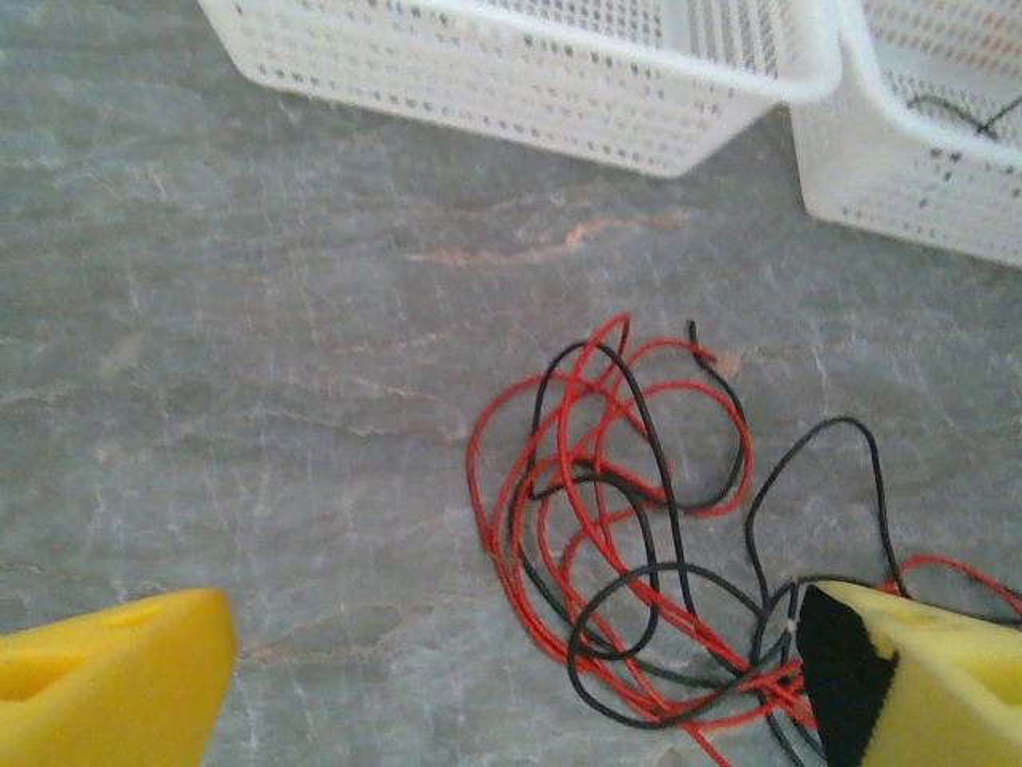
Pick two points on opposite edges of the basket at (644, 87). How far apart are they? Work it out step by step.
True span ≈ 29.6 cm
Edge pixels: (275, 88), (832, 88)
Span in the image = 832 − 275 = 557 px
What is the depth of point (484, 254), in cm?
34.6
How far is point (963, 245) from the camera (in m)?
0.410
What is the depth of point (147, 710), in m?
0.075
